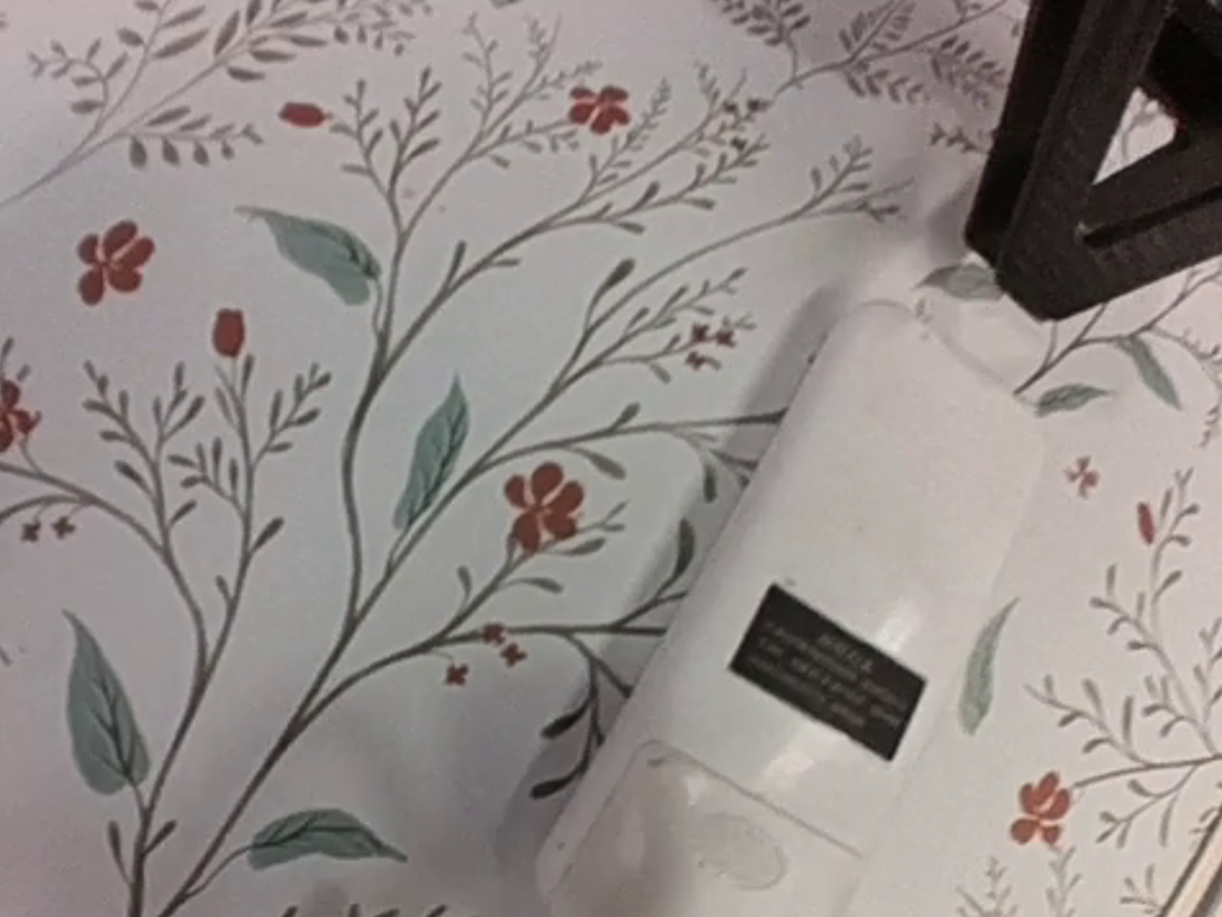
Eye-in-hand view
Edge to edge, the dark label @ (817,669) spans 1.6 centimeters.
